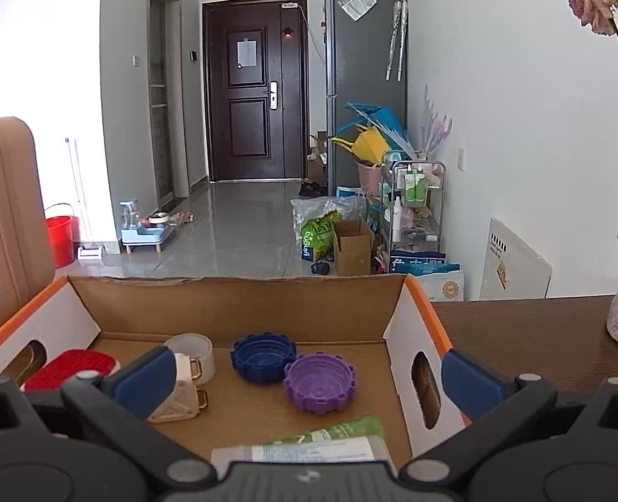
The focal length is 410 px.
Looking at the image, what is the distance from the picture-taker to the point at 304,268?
2.423 metres

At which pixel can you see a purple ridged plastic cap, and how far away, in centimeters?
[319, 382], 29.0 centimeters

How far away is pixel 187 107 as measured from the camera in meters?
3.802

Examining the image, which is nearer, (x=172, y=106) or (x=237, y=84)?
(x=172, y=106)

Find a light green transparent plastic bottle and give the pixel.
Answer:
[325, 443]

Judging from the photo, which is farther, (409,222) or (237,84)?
(237,84)

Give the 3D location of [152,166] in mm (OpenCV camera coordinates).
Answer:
(-1320, -717, 3240)

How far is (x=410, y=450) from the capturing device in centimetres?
24.6

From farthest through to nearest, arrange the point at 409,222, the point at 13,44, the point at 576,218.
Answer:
the point at 13,44 → the point at 409,222 → the point at 576,218

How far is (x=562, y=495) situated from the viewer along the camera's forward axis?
44 millimetres

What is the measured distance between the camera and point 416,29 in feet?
7.294

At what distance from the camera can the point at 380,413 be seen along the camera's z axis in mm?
284

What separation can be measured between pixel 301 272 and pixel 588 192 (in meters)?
1.770

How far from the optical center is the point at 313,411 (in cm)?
28.6

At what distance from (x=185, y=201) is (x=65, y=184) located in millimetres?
1529

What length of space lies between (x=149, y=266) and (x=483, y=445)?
2.652m

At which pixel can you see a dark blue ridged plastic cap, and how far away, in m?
(263, 356), 0.323 m

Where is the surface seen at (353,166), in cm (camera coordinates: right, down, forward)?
(30.3, -58.1, 277.0)

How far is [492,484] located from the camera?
0.050 metres

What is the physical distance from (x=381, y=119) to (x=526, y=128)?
1376mm
